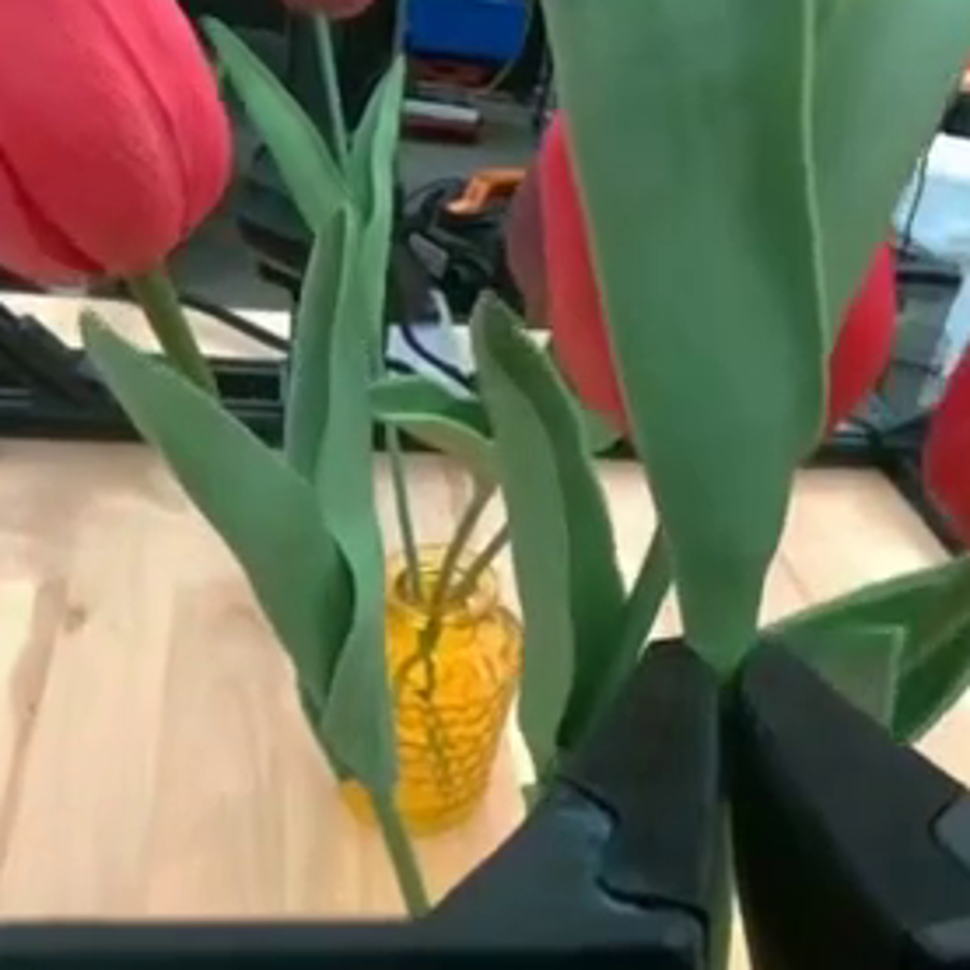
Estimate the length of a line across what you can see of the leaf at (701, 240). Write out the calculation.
True size ≈ 1.7 cm
Edges: (597, 264), (809, 217)
Apparent size = √((809 - 597)² + (264 - 217)²) = 217 px
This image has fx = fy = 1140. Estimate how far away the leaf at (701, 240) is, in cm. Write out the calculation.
Distance from the camera = focal length · true size / apparent size = 1140 · 1.7 / 217 = 8.9 cm
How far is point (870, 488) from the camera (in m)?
0.743
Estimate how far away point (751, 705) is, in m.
0.090
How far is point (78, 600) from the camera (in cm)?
51.1
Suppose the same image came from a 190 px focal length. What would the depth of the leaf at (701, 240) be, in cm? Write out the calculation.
Distance from the camera = focal length · true size / apparent size = 190 · 1.7 / 217 = 1.5 cm
